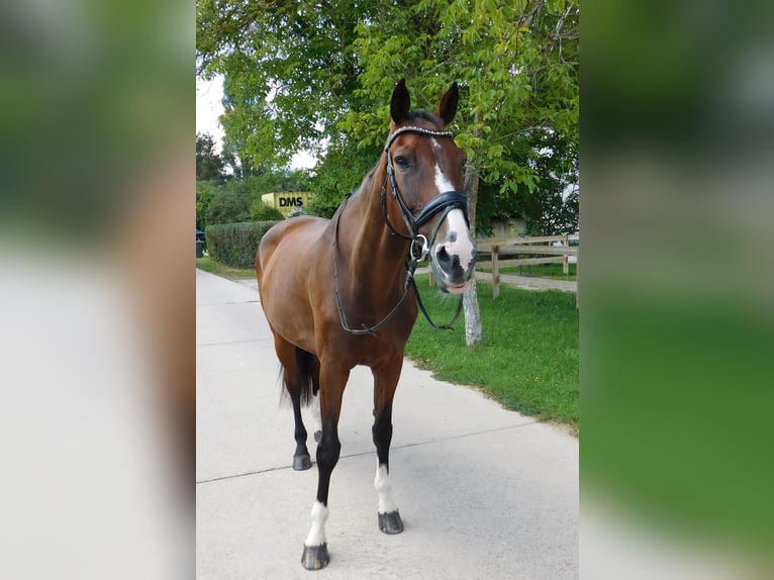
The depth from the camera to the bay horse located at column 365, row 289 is 100.1 inches.
